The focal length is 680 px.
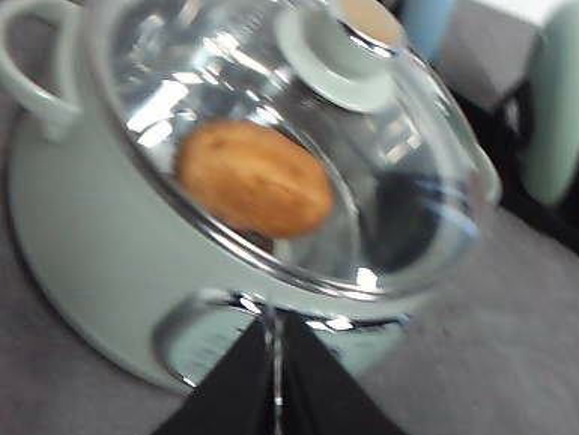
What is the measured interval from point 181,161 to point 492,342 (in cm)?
31.2

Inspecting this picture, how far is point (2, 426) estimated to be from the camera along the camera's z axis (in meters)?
0.329

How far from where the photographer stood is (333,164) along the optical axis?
47.9cm

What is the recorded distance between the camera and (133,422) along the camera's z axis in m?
0.364

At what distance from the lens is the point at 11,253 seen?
0.379m

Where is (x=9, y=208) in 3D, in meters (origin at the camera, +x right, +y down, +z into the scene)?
(-0.161, -0.005, 0.394)

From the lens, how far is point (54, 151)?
1.027 feet

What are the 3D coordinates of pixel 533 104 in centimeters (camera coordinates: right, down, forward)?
(23.4, -10.8, 65.3)

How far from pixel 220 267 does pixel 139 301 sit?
5.2 centimetres

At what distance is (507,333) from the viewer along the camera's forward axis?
571 mm

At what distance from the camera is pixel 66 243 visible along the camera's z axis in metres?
0.320

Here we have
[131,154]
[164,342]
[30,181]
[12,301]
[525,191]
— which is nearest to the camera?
[131,154]

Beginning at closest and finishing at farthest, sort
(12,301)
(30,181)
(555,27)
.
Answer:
(30,181), (12,301), (555,27)

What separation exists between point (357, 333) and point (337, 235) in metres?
0.153

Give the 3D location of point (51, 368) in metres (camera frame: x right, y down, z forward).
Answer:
(-0.122, 0.077, 0.356)

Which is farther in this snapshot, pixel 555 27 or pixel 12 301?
pixel 555 27

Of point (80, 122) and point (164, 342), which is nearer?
point (80, 122)

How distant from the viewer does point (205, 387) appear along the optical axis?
99 mm

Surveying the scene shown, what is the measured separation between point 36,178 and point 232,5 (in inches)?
6.39

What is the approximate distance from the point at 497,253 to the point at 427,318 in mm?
138

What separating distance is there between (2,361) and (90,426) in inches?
2.15

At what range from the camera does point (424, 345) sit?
1.675ft

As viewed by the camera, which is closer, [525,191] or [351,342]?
[351,342]
